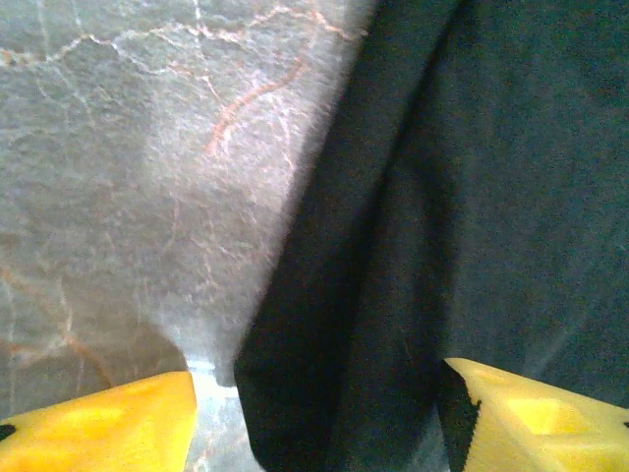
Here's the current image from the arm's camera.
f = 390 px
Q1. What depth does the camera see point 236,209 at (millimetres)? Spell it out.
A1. eighty-nine millimetres

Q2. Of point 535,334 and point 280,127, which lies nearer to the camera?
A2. point 280,127

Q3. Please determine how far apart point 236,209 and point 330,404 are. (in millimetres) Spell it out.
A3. sixty-two millimetres

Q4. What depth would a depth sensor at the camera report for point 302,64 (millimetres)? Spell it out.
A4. eighty-seven millimetres

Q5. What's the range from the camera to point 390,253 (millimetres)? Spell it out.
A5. one hundred four millimetres

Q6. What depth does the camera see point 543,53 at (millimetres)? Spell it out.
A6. one hundred twenty-seven millimetres

